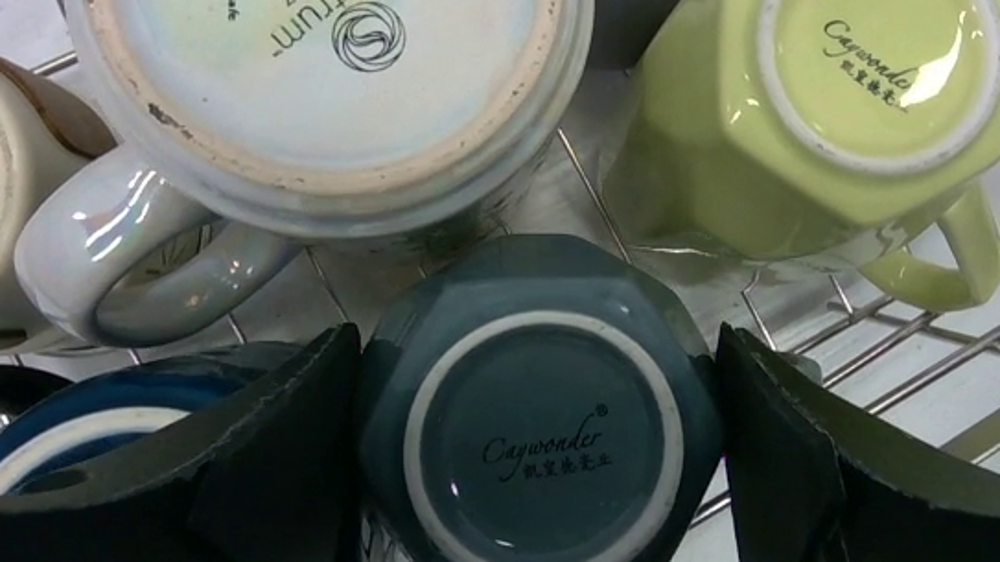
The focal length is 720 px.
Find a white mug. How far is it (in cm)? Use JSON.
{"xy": [330, 56], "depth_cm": 11.7}
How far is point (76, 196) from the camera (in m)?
0.13
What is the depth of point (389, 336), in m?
0.13
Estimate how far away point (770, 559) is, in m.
0.11
